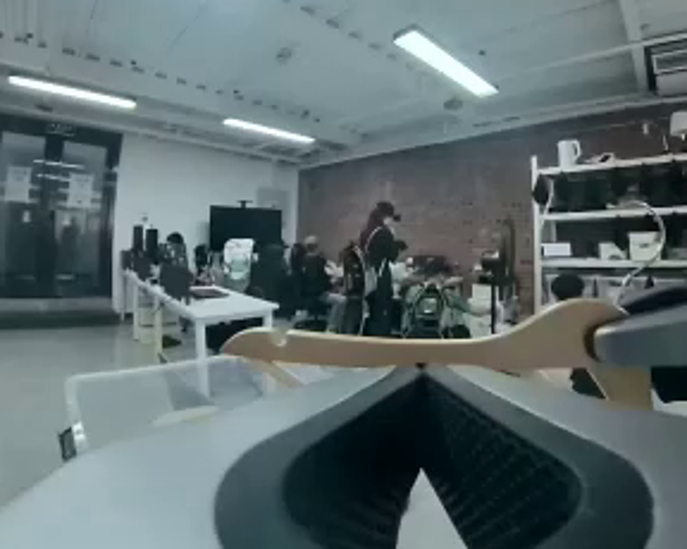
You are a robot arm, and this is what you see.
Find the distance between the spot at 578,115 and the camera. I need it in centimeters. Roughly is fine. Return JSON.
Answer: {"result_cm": 300}
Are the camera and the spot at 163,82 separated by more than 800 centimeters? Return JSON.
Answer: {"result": false}
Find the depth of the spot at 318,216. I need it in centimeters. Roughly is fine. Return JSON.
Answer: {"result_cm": 600}
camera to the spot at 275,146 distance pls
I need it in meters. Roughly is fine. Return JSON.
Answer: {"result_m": 5.63}
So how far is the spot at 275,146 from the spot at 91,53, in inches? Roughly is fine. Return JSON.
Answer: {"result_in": 124}
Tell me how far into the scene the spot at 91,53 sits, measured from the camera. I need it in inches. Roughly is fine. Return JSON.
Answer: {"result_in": 110}
